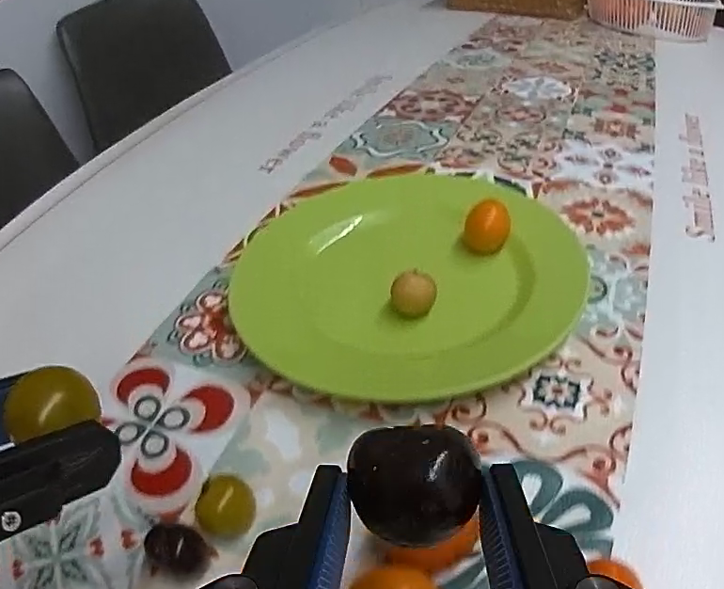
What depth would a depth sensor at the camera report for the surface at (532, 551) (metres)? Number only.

0.083

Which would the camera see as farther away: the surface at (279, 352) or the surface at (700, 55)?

surface at (700, 55)

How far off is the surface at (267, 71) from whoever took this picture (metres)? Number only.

0.784

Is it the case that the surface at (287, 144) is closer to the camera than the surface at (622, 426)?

no

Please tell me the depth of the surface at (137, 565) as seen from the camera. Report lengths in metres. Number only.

0.232

